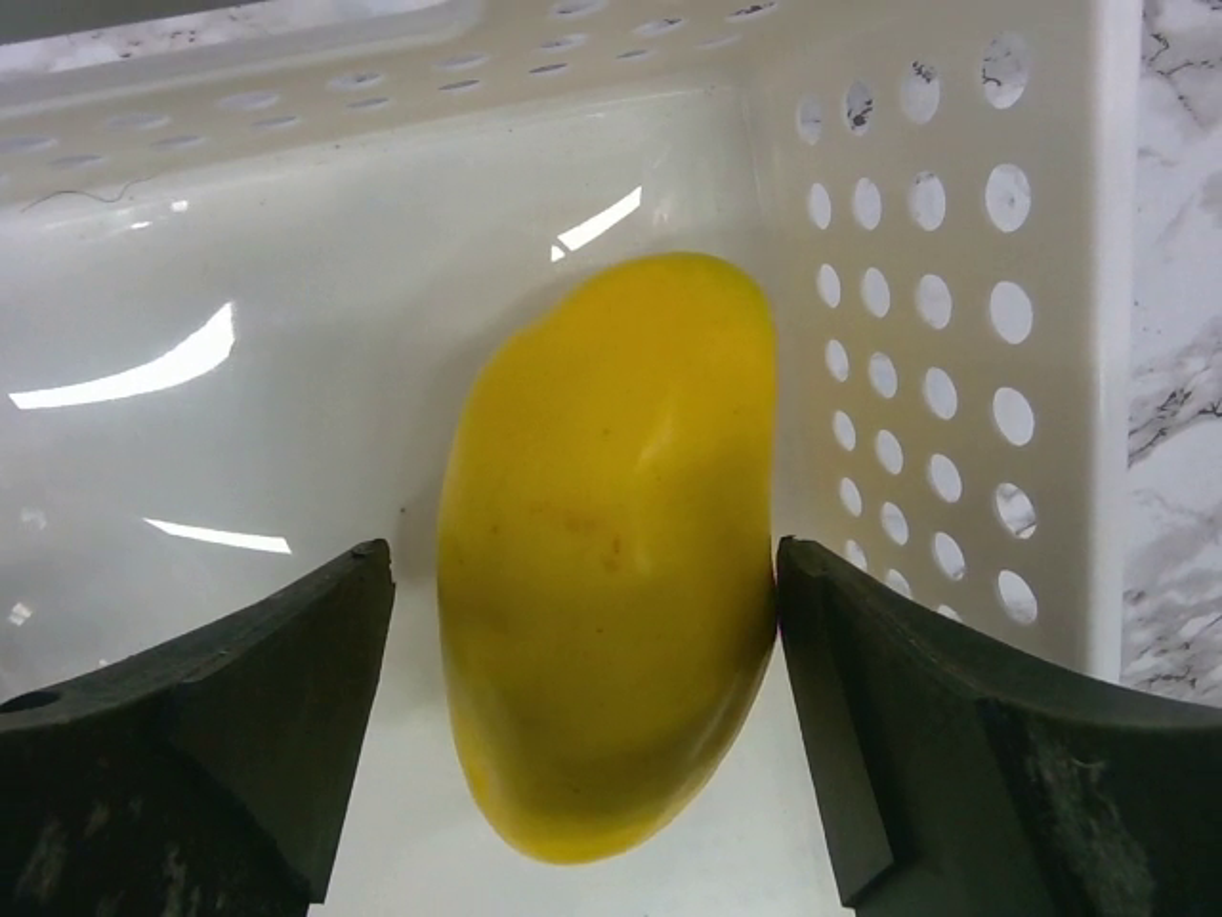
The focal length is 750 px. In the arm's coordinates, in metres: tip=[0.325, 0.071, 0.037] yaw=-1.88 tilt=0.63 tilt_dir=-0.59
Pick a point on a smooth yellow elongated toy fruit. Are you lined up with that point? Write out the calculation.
Smooth yellow elongated toy fruit: at (604, 564)
Going straight down, the gripper lands at: (587, 562)
Error right in the image ≈ -0.001 m
Error up in the image ≈ 0.012 m
Image right, in the arm's axes = (cos(yaw), sin(yaw)) = (cos(-1.88), sin(-1.88)) = (-0.304, -0.953)
Image up, in the arm's axes = (-sin(yaw), cos(yaw)) = (0.953, -0.304)
Move = error right · image right + error up · image up = -0.001 · (-0.304, -0.953) + 0.012 · (0.953, -0.304) = (0.012, -0.003) m
Goal = tip + move = (0.325, 0.071) + (0.012, -0.003) = (0.337, 0.068) m
Length of the move = √(0.012² + (-0.003)²) = 0.012 m
Lined up (within 0.02 m)? 0.012 < 0.02, so yes
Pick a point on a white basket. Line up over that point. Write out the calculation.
White basket: at (329, 214)
Going straight down, the gripper lands at: (587, 562)
Error right in the image ≈ -0.044 m
Error up in the image ≈ 0.068 m
Image right, in the arm's axes = (cos(yaw), sin(yaw)) = (cos(-1.88), sin(-1.88)) = (-0.304, -0.953)
Image up, in the arm's axes = (-sin(yaw), cos(yaw)) = (0.953, -0.304)
Move = error right · image right + error up · image up = -0.044 · (-0.304, -0.953) + 0.068 · (0.953, -0.304) = (0.078, 0.021) m
Goal = tip + move = (0.325, 0.071) + (0.078, 0.021) = (0.403, 0.092) m
Length of the move = √(0.078² + 0.021²) = 0.081 m
Lined up already (within 0.02 m)? 0.081 ≥ 0.02, so no
